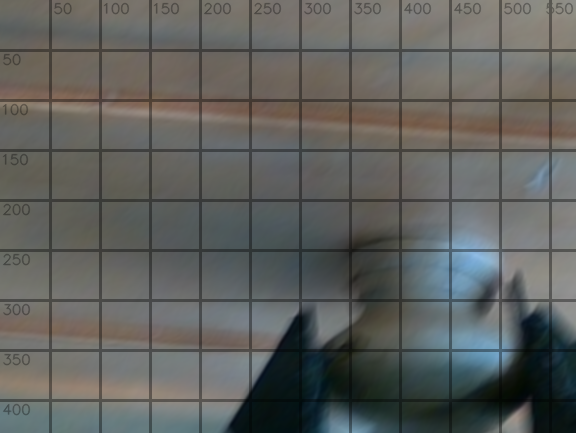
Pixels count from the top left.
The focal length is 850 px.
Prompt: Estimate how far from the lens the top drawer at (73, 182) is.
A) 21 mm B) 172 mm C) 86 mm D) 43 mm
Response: C

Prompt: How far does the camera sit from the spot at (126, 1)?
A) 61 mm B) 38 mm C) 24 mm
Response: A

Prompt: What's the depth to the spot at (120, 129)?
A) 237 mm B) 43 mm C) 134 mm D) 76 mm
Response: D

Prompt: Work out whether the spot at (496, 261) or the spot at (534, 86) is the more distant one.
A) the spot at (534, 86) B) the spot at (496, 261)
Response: B

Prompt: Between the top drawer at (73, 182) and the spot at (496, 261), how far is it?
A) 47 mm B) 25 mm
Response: A

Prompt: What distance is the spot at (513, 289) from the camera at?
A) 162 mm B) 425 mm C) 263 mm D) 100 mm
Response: D

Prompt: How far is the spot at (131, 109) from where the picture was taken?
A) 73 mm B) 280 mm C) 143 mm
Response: A

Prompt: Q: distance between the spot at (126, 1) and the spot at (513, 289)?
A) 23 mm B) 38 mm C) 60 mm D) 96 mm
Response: C

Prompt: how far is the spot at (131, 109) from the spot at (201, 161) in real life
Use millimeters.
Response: 10 mm

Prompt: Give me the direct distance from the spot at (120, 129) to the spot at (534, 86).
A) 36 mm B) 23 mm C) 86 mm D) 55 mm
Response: A

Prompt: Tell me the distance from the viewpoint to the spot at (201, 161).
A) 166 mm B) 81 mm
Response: B

